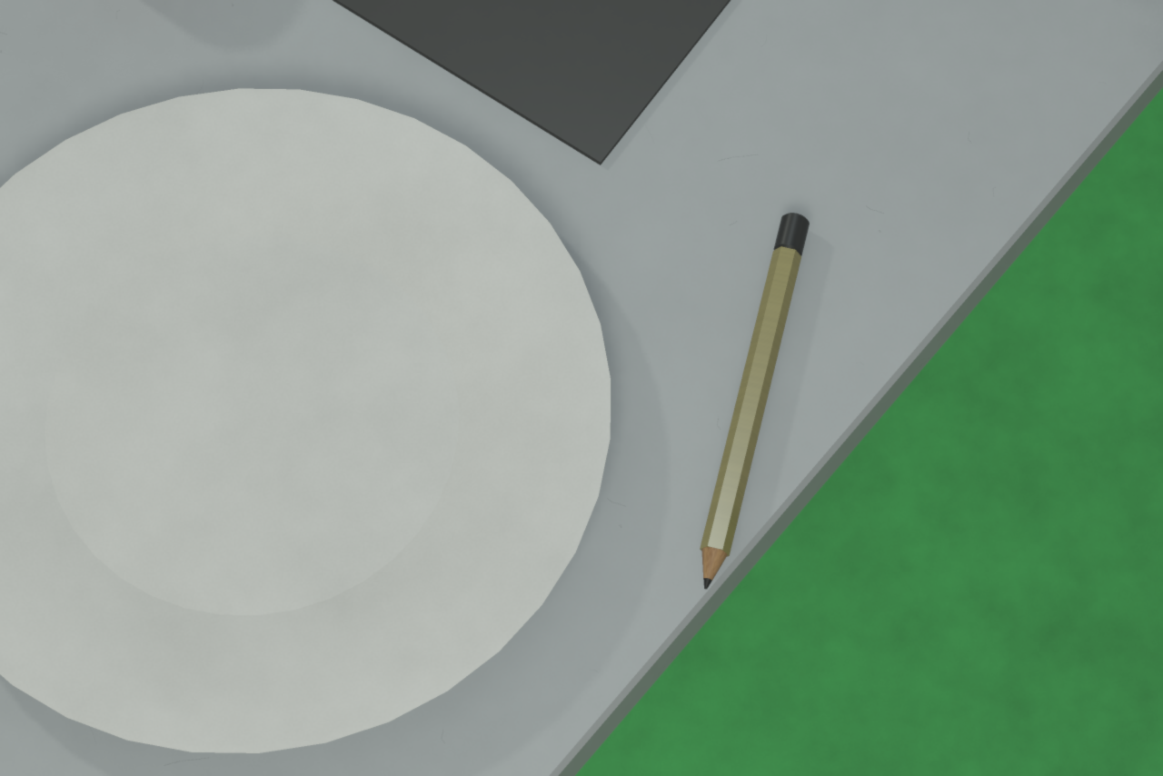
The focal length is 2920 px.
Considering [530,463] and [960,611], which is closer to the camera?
[530,463]

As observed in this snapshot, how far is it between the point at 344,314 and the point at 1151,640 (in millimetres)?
1050

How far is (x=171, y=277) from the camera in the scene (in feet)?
3.484

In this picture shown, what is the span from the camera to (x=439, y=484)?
102.9cm

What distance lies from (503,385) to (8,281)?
0.183 meters

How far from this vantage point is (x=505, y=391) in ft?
3.406

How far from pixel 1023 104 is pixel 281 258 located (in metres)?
0.284

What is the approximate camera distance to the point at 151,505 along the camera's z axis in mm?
1025

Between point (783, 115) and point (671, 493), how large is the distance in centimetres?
15.9

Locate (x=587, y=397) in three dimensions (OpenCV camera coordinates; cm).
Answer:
(0.2, 0.3, 102.9)

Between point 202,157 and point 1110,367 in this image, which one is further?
point 1110,367

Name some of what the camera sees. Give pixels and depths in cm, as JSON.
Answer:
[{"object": "plate", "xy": [281, 419], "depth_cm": 103.9}]

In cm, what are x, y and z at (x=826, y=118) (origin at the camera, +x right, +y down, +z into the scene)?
(9.2, -10.1, 109.5)

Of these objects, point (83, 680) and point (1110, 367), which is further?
point (1110, 367)

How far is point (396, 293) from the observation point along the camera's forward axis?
41.72 inches

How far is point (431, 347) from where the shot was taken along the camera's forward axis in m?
1.051

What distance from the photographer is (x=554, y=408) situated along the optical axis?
3.380ft

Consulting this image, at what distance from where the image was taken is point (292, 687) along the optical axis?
98.8cm
